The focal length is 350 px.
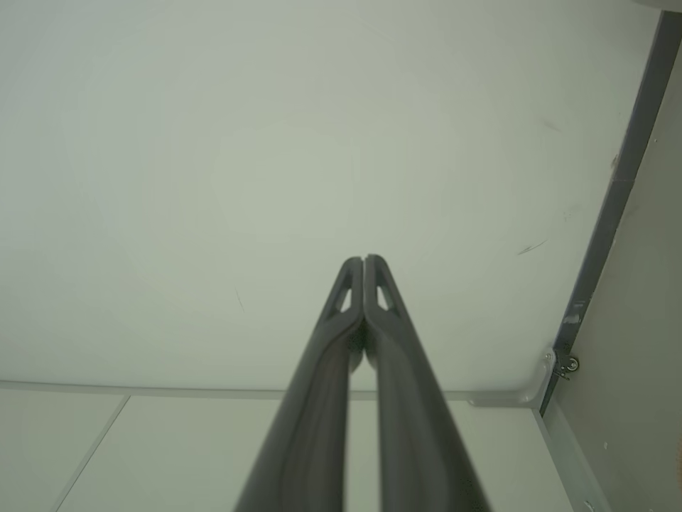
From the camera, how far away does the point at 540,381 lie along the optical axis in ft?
3.206

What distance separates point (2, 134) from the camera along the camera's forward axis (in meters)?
0.717

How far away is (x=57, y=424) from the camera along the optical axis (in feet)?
3.183

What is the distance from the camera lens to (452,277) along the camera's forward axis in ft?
2.846

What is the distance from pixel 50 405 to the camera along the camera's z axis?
102.6 centimetres

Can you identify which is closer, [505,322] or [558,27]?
[558,27]

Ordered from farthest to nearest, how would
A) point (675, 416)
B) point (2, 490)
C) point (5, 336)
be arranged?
point (5, 336), point (2, 490), point (675, 416)

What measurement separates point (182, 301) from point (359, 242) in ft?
1.641

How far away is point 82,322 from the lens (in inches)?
38.29

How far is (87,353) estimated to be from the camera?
1.039 m

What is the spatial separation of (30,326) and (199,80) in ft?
2.919

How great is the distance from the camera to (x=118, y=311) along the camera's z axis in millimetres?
945

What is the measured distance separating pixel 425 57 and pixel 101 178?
695 mm

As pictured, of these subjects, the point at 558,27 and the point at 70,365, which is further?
the point at 70,365

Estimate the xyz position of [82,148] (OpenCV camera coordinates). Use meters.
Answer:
(-0.530, -0.219, 0.728)

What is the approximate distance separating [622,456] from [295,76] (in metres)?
1.061

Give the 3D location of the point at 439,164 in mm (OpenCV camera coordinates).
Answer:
(201, -187, 727)

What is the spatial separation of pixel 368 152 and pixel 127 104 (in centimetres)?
47.0

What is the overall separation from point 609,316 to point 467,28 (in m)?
0.695

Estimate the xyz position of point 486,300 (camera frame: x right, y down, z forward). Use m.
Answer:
(0.381, 0.115, 0.900)

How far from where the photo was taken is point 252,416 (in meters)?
1.004

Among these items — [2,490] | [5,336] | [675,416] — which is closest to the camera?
[675,416]

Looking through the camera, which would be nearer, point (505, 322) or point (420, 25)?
point (420, 25)
